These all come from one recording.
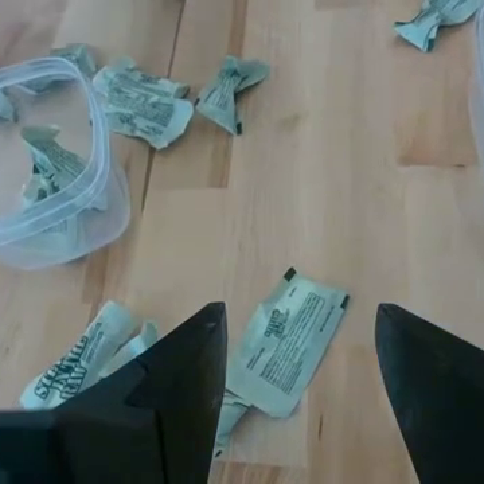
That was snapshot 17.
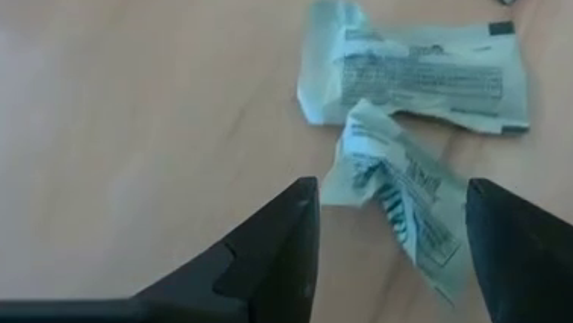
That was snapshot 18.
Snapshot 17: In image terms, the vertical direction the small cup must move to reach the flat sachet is down.
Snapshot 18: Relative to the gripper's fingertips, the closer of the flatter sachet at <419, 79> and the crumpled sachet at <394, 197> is the crumpled sachet.
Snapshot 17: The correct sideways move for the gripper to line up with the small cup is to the left.
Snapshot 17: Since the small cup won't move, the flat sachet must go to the left in the image to meet it.
